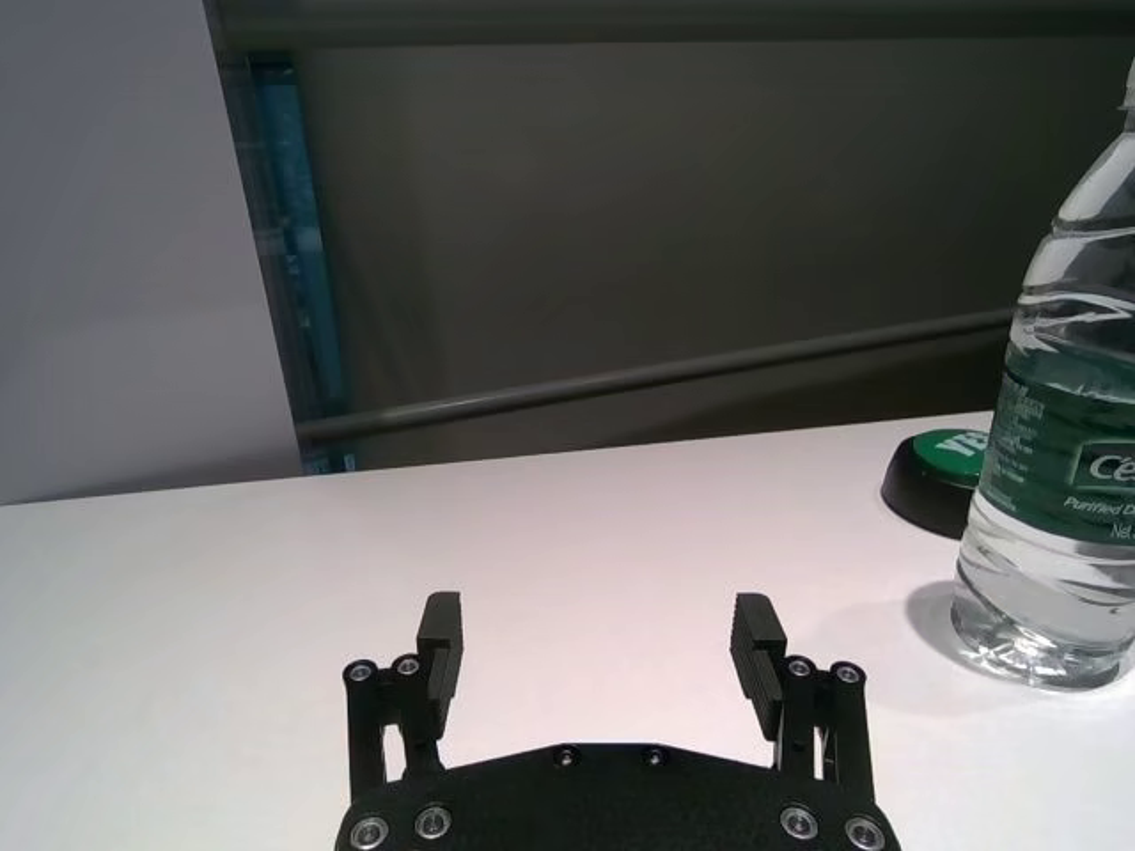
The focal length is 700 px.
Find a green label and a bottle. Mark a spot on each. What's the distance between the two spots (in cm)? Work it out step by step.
Green label: pixel (1057, 470), depth ≈ 24.1 cm
Bottle: pixel (1041, 616), depth ≈ 25.3 cm
Gap across the image ≈ 5.4 cm
Depth gap = 25.3 - 24.1 = 1.2 cm
Straight-line distance = √(gap across the image² + depth gap²) = √(5.4² + 1.2²) = 5.5 cm
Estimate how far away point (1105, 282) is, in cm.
21.6
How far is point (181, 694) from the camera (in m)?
0.30
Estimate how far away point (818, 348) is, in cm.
81.9
